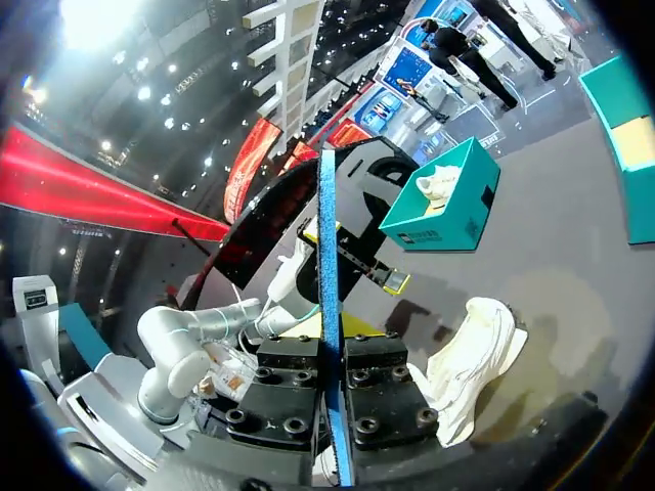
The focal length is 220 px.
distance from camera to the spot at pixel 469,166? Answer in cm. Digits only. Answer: 46.0
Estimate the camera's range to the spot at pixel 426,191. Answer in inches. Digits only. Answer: 28.0
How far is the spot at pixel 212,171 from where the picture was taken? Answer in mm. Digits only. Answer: 5900
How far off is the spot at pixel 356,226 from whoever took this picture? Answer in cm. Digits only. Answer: 279.9
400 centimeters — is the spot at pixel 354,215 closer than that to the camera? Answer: yes
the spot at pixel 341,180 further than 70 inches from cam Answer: yes
